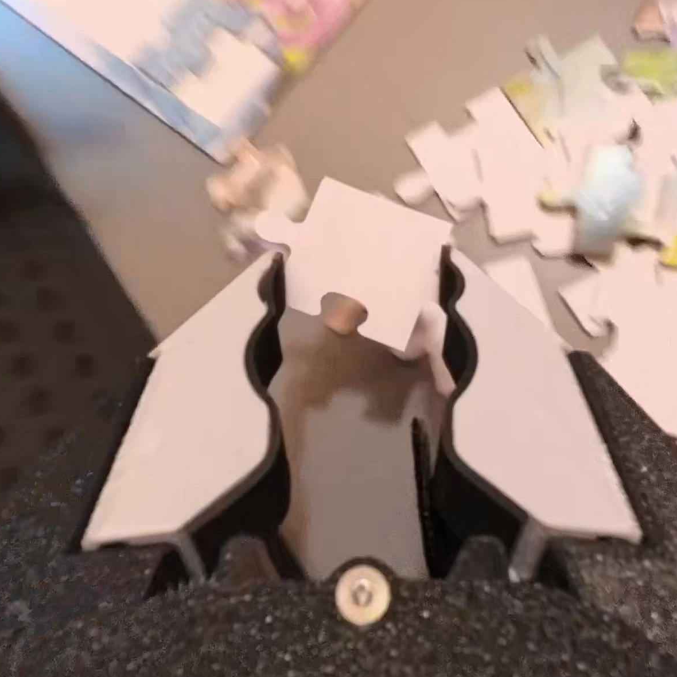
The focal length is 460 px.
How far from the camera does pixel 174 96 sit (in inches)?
10.26

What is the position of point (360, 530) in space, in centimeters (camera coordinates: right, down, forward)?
(1.0, 7.1, 18.0)

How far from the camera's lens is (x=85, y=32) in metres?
0.299

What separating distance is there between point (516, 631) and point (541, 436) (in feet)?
0.104

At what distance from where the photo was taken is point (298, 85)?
0.234m

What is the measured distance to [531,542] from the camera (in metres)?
0.064

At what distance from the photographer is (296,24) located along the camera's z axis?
243 millimetres

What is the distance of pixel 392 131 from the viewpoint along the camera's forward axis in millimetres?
210

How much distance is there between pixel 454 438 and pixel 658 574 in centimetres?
3.0

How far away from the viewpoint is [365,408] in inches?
7.43

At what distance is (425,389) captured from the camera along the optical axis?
18.2 centimetres

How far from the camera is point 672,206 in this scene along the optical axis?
0.162 m

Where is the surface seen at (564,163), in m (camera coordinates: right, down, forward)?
(0.094, -0.073, 0.180)

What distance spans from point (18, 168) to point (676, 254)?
0.329 m

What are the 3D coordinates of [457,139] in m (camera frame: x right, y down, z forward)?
(0.054, -0.090, 0.197)
